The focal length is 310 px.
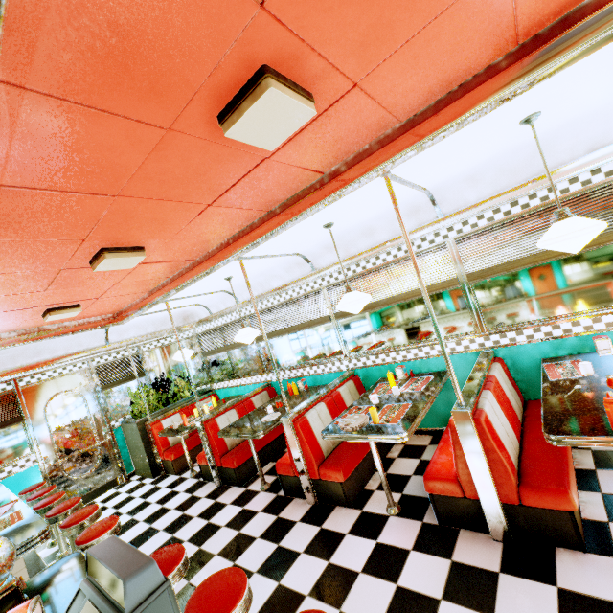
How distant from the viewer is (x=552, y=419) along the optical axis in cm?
225

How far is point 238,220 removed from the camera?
113 inches

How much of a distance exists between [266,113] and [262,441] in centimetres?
488

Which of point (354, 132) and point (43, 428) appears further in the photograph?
point (43, 428)

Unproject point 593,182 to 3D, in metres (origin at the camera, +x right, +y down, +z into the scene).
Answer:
(2.75, -1.19, 2.93)

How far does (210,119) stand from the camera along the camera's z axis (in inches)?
57.2

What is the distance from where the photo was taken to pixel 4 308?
322 centimetres

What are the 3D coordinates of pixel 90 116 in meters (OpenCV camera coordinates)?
(-0.86, -0.76, 1.22)

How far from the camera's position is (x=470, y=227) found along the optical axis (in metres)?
3.61

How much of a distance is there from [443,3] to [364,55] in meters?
0.34

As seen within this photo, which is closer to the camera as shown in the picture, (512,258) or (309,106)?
(309,106)

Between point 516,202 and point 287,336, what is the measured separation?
12.9ft

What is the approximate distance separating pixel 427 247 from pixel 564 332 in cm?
171

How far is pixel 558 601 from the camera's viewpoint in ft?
6.31

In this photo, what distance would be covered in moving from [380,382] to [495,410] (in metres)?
1.82

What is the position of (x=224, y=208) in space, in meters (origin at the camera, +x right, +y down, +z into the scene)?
(-0.67, -0.80, 2.50)

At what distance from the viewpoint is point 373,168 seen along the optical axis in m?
2.20

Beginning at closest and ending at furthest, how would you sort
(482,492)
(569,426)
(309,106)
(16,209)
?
1. (309,106)
2. (16,209)
3. (569,426)
4. (482,492)

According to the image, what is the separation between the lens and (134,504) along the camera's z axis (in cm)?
523

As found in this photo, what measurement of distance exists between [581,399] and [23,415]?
26.3 feet

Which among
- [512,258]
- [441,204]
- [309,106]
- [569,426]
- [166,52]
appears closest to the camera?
[166,52]

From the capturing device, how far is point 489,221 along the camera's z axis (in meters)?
3.48

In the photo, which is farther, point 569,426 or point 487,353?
point 487,353
